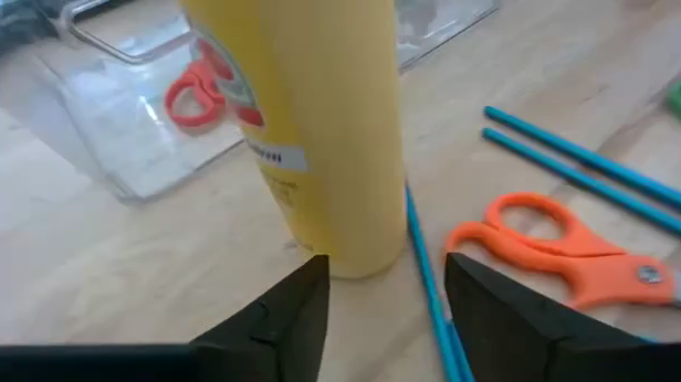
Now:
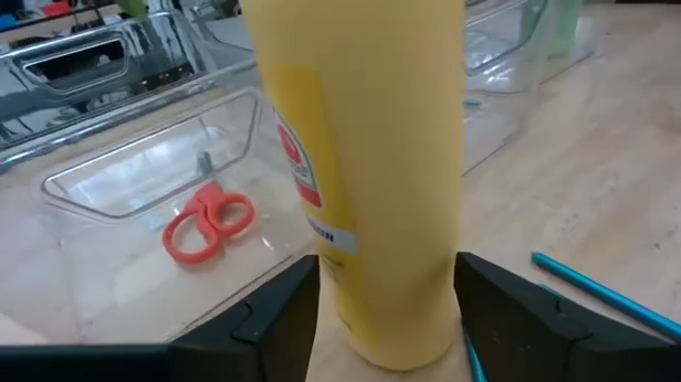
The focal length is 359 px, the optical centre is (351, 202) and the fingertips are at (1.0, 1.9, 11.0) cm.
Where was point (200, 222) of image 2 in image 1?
[197, 93]
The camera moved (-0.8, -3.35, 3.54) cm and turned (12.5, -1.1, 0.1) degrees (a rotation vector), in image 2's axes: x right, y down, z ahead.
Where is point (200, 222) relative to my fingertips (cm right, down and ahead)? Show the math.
In image 1: (197, 93)
Lens distortion: small
With the camera's turn undone = (197, 93) rotated by (-12.5, 1.1, -0.1) degrees = (211, 175)
Disparity in y = 175 - 222 = -47 px
Pixels from centre = 175 - 202 = -27 px
Depth = (focal length * move down - pixels from centre * move ahead) / disparity = (359 * (-3.35) - (-27) * 3.54) / (-47) = (-1202.65 - (-95.58)) / (-47) = -1107.07 / (-47) = 23.6 cm
Right of the camera = (x - centre x) * depth / focal length = (200 - 351) * 23.6 / 359 = -9.9 cm
Down from the camera = (y - centre y) * depth / focal length = (222 - 202) * 23.6 / 359 = 1.3 cm
From the fingertips = (right, down, depth) - fingertips = (-9.9, 1.3, 23.6) - (1.0, 1.9, 11.0) = (-10.9, -0.6, 12.6) cm
Between the fingers? no
